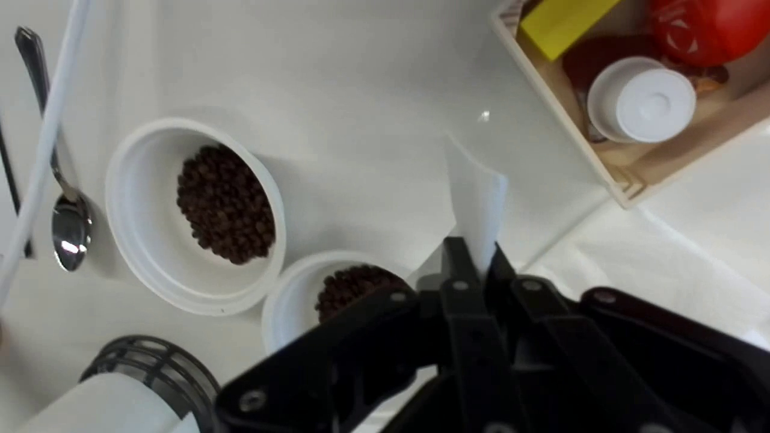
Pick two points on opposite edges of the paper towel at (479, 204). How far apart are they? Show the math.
Physical size ≈ 1.9 cm
Edge pixels: (452, 208), (504, 201)
Size in the image = √((504 - 452)² + (208 - 201)²) = 52 px
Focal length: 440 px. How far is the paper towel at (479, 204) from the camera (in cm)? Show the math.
Distance = focal length × physical size / size in the image = 440 × 1.9 / 52 = 16.1 cm
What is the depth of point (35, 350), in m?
0.51
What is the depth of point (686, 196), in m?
0.29
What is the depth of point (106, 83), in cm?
37.6
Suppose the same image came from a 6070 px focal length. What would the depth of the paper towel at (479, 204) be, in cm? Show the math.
Distance = focal length × physical size / size in the image = 6070 × 1.9 / 52 = 221.8 cm
